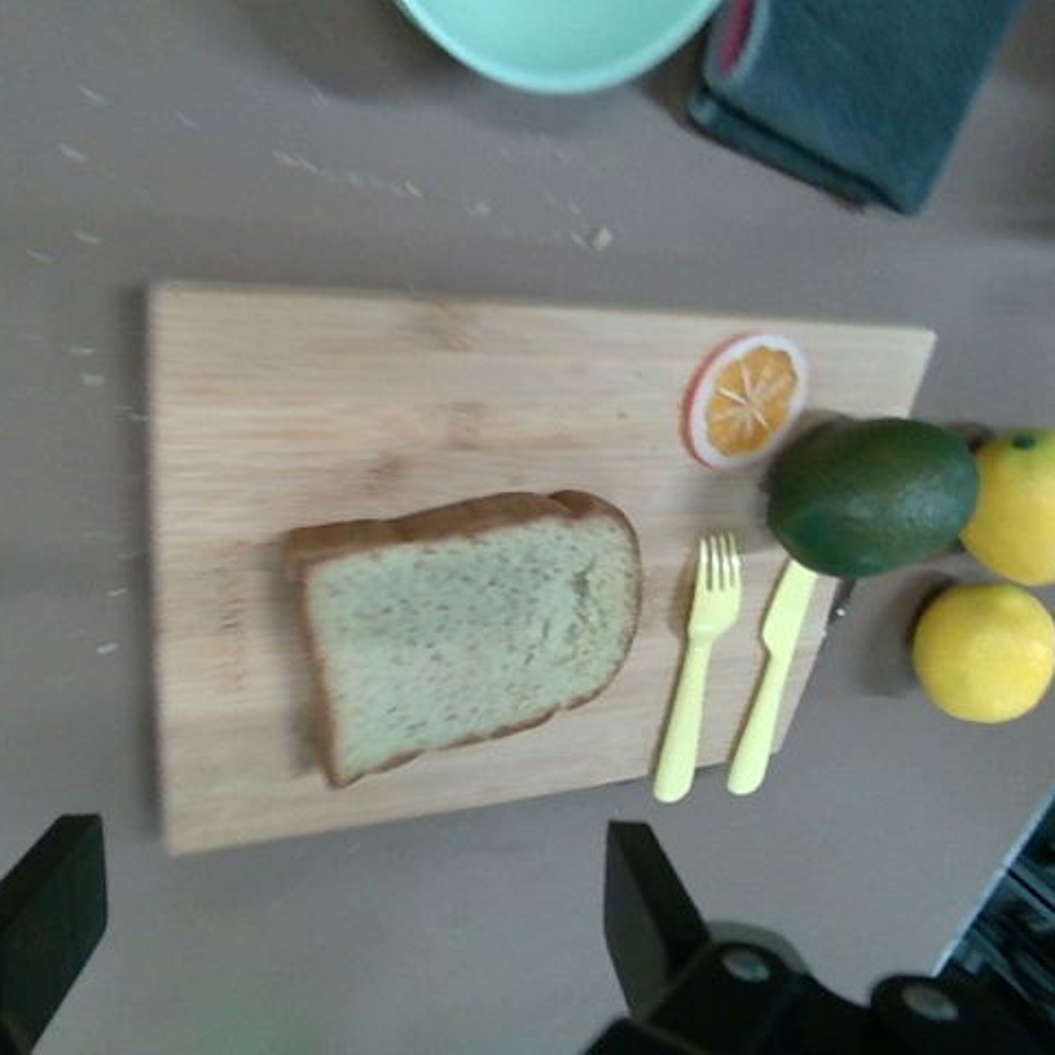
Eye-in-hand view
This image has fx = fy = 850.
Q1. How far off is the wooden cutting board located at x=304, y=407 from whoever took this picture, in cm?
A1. About 29.3 cm

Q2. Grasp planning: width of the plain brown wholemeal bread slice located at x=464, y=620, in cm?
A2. About 14.1 cm

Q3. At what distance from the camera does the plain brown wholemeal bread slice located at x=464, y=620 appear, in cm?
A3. About 33.8 cm

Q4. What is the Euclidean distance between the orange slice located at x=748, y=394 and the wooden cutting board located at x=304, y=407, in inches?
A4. About 7.2 in

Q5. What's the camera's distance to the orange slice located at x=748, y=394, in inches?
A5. About 13.7 in

